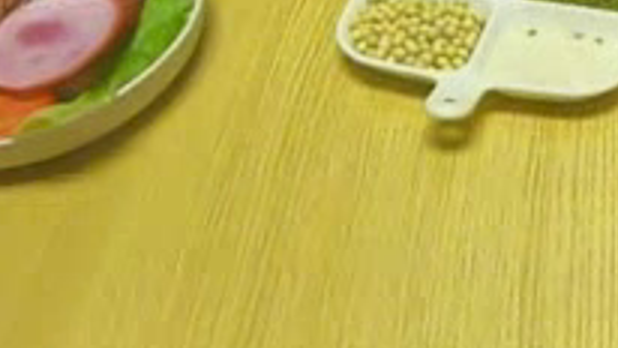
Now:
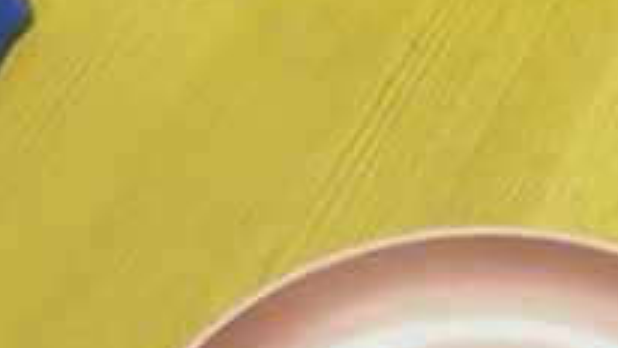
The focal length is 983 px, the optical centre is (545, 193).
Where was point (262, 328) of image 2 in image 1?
out of view
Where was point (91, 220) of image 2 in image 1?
out of view
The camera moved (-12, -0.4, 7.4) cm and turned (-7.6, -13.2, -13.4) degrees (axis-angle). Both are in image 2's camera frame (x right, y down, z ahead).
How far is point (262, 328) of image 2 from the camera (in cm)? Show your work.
In image 1: out of view, so can't triangulate
Estimated depth ~ 25.6 cm
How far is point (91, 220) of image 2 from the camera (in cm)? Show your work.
In image 1: out of view, so can't triangulate
Estimated depth ~ 31.4 cm
